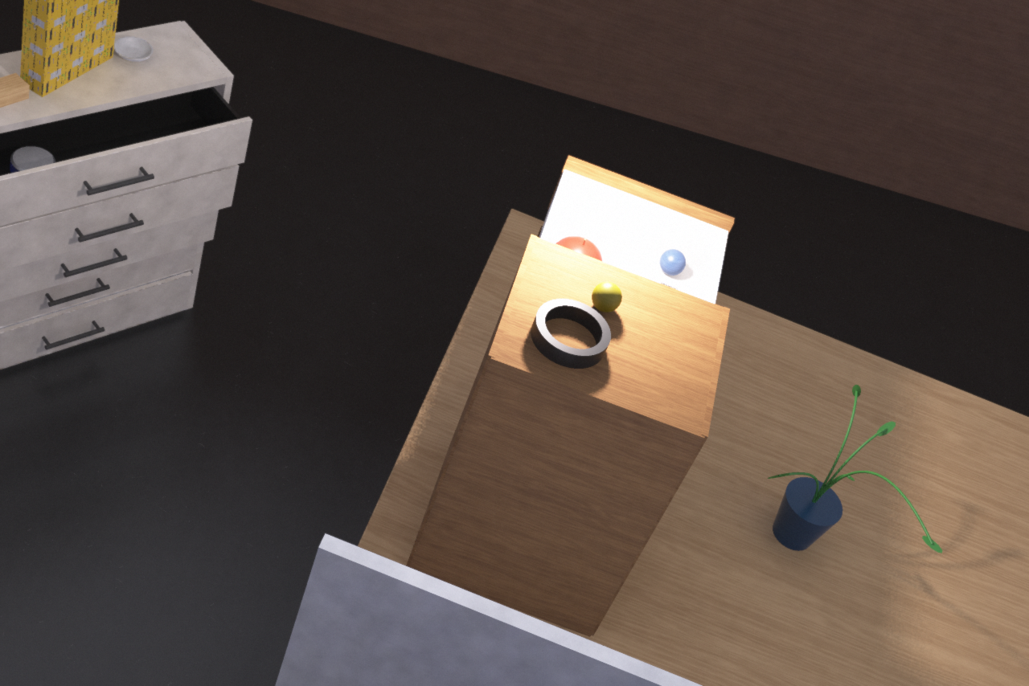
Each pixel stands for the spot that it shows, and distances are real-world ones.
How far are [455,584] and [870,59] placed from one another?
116.20 inches

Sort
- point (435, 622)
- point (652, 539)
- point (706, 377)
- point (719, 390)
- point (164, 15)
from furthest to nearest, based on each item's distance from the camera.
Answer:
point (164, 15)
point (719, 390)
point (652, 539)
point (706, 377)
point (435, 622)

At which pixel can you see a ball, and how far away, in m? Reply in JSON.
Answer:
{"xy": [606, 296], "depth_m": 1.855}

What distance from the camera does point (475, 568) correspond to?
2034 millimetres

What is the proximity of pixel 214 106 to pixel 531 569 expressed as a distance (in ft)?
4.983

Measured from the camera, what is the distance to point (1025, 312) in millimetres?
4529

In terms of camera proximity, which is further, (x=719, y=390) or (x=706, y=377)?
(x=719, y=390)

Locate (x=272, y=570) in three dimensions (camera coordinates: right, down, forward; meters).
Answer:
(-0.519, 0.488, 3.077)

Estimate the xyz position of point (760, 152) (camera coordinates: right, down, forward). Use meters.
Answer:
(0.810, -0.630, 4.742)

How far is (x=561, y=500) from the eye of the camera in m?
1.903

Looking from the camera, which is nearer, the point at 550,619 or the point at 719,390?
the point at 550,619

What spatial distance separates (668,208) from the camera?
213.1cm

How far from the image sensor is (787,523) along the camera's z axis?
2.275 m

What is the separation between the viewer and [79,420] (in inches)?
126.34

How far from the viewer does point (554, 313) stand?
183.8 centimetres

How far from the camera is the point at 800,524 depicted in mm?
2254

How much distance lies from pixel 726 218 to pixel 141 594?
1.528 metres

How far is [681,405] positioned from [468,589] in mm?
473
